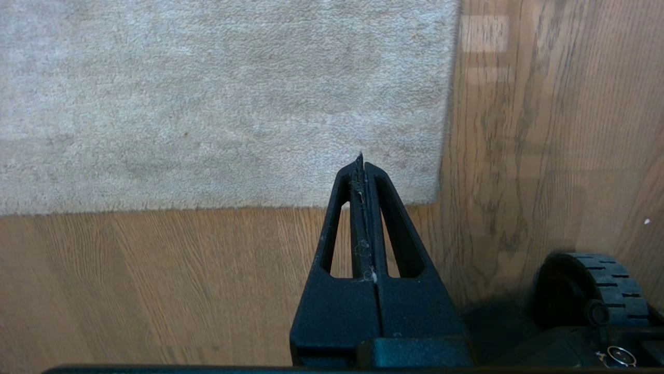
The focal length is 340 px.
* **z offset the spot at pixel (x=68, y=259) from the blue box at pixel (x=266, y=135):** No blue box in this image
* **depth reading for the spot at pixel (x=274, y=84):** 419 mm
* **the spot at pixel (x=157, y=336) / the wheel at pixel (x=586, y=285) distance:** 694 mm
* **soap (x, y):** No soap visible
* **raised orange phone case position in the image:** Raised orange phone case not visible
